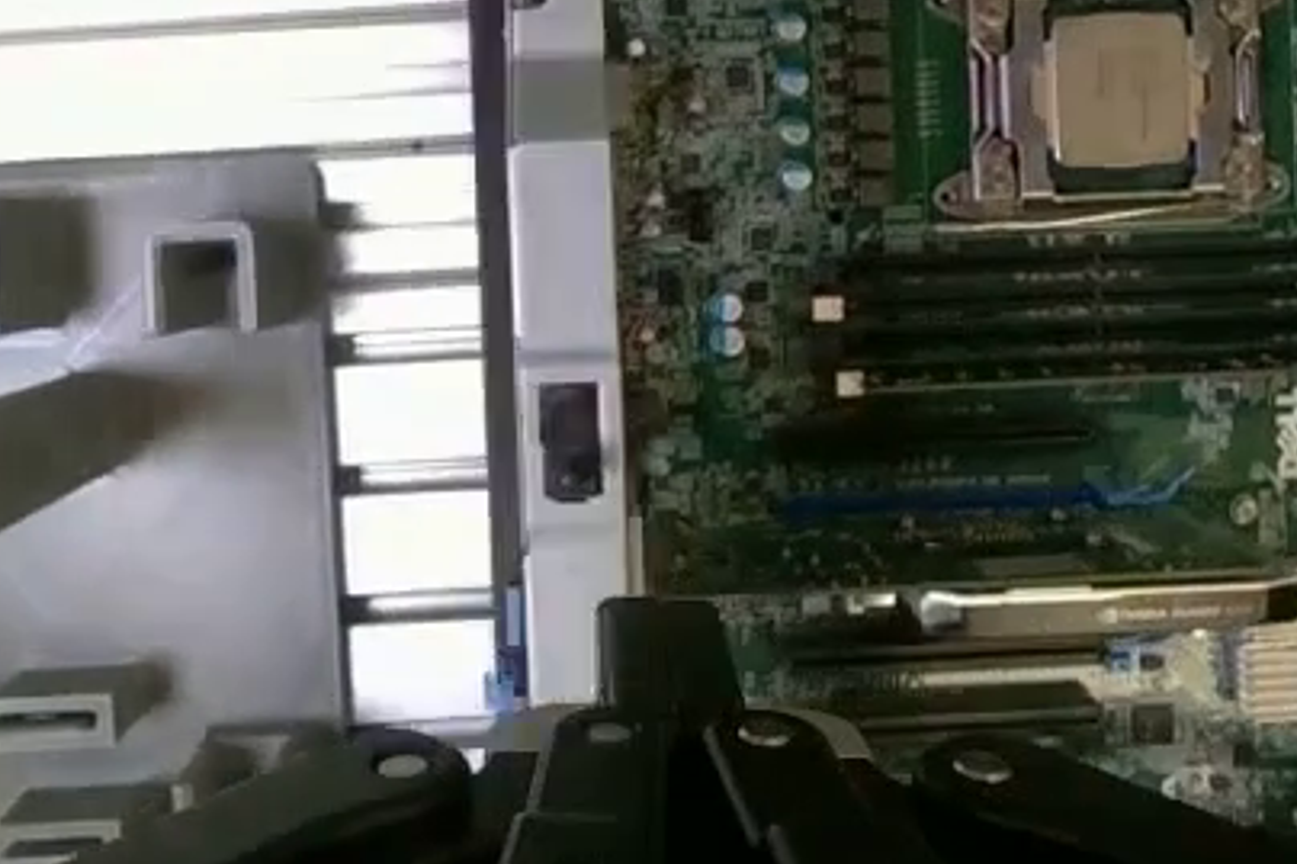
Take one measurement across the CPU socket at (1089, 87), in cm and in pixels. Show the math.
Actual span ≈ 8.2 cm
Edges: (972, 90), (1261, 85)
Apparent span = √((1261 - 972)² + (90 - 85)²) = 289 px
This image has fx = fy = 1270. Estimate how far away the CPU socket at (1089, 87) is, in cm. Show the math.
Depth = focal length · actual span / apparent span = 1270 · 8.2 / 289 = 36.0 cm
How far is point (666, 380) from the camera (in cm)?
36.0
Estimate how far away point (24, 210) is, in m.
0.350
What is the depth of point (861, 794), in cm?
9.6
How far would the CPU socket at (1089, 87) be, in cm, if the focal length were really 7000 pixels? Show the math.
Depth = focal length · actual span / apparent span = 7000 · 8.2 / 289 = 198.6 cm
